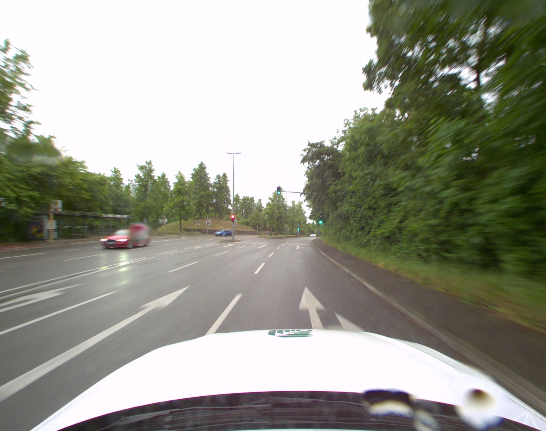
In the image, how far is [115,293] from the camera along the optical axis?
21.7 ft

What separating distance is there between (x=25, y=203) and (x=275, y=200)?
4039 cm

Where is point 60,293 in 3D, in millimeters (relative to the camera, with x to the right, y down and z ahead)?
(-4996, 1846, 6585)

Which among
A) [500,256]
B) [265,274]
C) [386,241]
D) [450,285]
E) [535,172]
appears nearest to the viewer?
[535,172]

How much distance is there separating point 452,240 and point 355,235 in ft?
34.5

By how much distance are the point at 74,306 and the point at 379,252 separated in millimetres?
10564

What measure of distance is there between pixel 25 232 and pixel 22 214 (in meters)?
4.07

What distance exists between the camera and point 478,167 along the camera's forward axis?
7084 millimetres

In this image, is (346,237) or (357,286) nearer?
(357,286)

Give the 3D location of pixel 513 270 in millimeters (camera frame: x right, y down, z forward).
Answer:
(4580, 1043, 4840)

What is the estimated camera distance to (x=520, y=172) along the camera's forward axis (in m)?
4.83

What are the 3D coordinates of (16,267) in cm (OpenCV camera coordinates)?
(-982, 200, 1084)

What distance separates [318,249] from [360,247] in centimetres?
678

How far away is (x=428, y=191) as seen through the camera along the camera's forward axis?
24.7 feet

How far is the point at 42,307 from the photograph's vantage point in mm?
5457

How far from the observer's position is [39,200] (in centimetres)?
2232

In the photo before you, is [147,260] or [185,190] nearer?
[147,260]

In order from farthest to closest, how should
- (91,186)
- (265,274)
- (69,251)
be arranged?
(91,186), (69,251), (265,274)

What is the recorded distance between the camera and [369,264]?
10.6m

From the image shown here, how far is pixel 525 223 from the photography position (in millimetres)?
4937

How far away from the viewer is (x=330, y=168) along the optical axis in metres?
21.4

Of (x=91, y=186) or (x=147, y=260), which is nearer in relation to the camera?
(x=147, y=260)

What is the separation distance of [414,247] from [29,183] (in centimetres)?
2700
